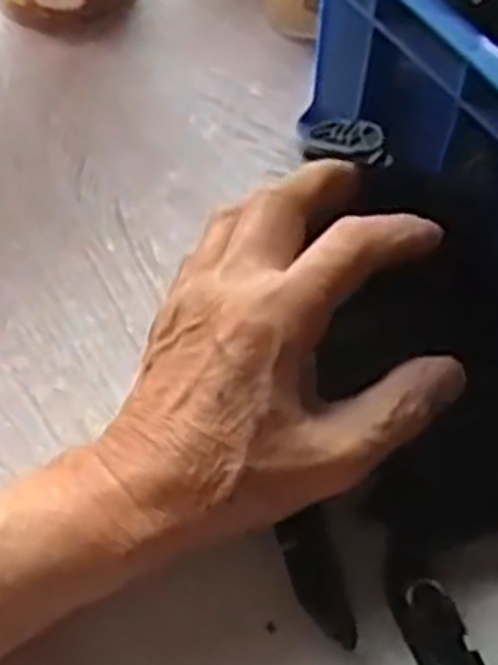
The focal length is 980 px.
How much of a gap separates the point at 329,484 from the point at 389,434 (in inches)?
1.07

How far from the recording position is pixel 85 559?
1.065 feet

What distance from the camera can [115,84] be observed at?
0.510 m

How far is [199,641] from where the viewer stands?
1.203 feet

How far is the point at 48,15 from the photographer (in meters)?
0.519

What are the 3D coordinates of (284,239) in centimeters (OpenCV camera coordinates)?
(1.3, -3.4, 36.7)

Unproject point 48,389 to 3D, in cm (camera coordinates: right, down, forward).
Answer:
(-8.6, 2.5, 41.5)

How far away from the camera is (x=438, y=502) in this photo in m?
0.392

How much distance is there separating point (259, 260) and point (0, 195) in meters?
0.165

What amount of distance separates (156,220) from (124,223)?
15 millimetres

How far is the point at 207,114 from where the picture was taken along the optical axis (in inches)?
19.84

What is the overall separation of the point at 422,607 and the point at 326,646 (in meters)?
0.038

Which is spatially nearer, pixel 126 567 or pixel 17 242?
pixel 126 567

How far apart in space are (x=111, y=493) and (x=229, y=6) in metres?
0.315

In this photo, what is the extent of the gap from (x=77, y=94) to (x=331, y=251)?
219mm

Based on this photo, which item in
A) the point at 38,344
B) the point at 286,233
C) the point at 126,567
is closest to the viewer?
the point at 126,567

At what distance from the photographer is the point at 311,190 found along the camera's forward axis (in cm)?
37.7

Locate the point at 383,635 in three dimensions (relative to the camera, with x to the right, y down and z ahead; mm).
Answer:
(50, 114, 368)

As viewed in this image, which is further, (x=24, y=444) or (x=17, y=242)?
(x=17, y=242)

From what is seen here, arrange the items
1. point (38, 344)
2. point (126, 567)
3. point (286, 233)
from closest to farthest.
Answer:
1. point (126, 567)
2. point (286, 233)
3. point (38, 344)

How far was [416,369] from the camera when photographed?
1.185ft

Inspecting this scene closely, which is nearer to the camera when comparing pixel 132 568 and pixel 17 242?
pixel 132 568

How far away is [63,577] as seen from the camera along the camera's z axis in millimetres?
323
